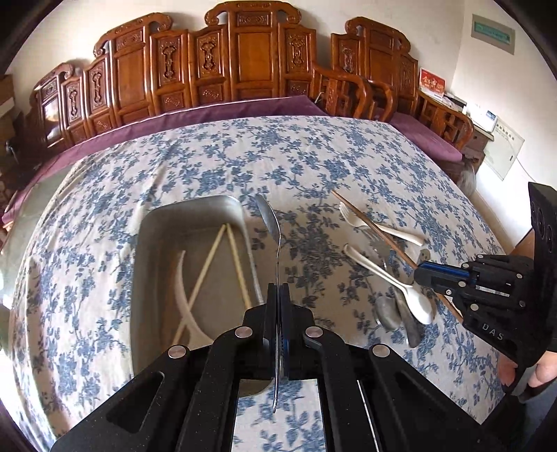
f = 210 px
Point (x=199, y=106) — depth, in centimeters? about 95.7 cm
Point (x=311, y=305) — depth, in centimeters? about 22.1 cm
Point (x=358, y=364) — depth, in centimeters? about 6.6 cm
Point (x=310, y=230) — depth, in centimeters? about 28.5 cm
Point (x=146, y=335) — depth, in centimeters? about 15.9 cm
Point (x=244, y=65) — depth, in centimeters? about 86.1 cm
